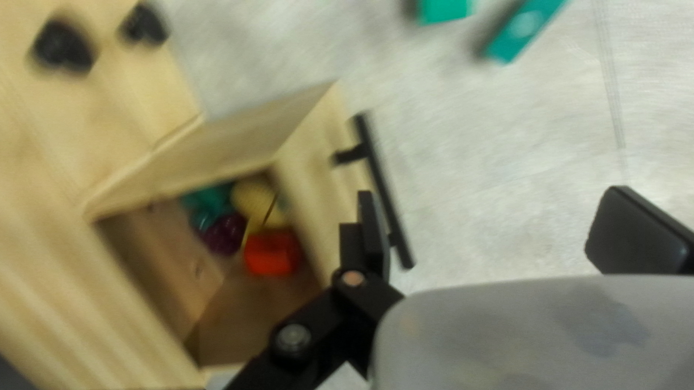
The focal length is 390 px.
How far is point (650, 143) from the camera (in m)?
0.30
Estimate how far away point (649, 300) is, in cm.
7.7
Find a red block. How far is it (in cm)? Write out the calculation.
Location: (273, 248)
Endpoints: (271, 232), (274, 275)
Size in pixels = √((274 - 271)² + (275 - 232)²) = 43 px
Physical size ≈ 4.1 cm
Distance = focal length × physical size / size in pixels = 390 × 4.1 / 43 = 37.2 cm
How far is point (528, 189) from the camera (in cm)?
33.7
